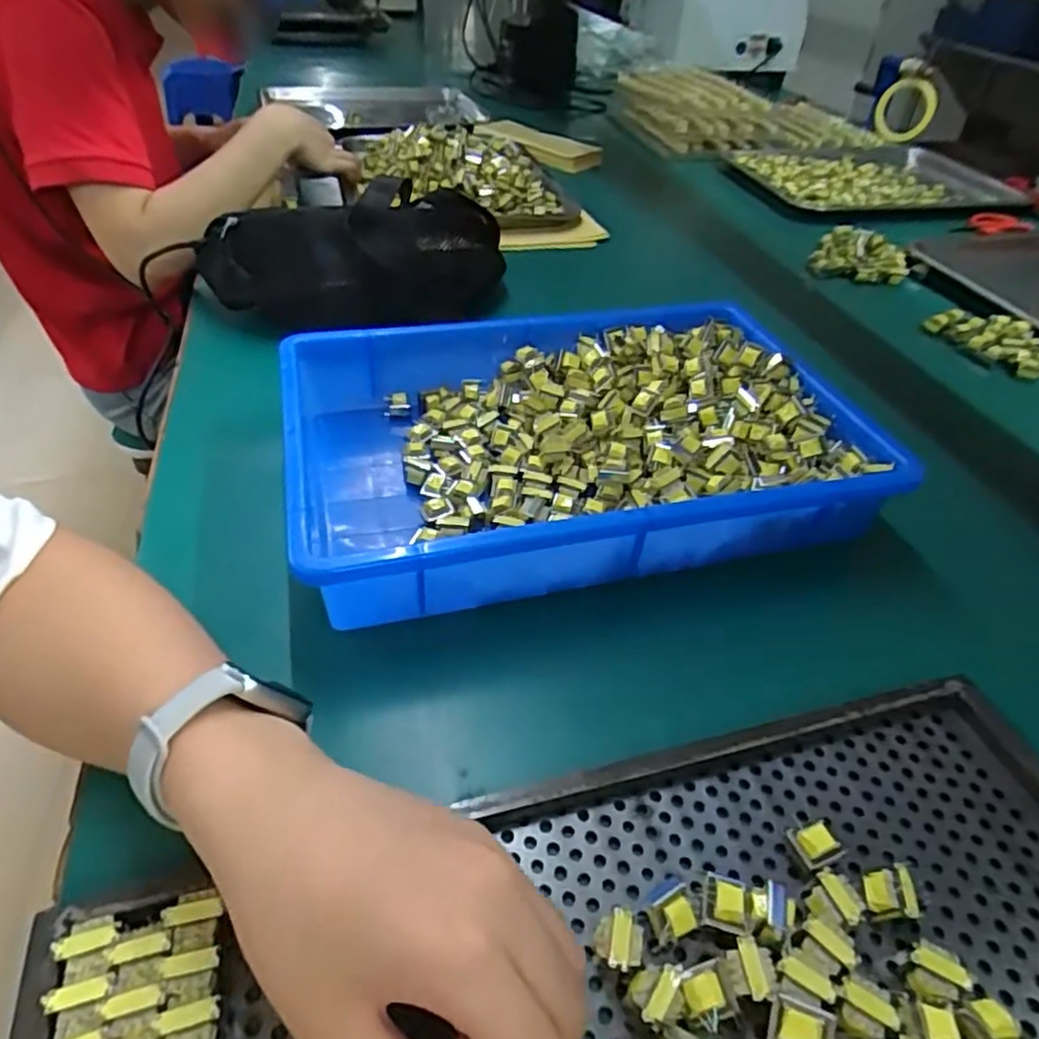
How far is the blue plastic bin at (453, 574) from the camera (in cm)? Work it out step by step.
Endpoints: (283, 504), (911, 455)
Actual size ≈ 43.2 cm
Apparent size = √((911 - 283)² + (504 - 455)²) = 630 px
Focal length ≈ 680 px
Depth = focal length × actual size / apparent size = 680 × 43.2 / 630 = 46.6 cm
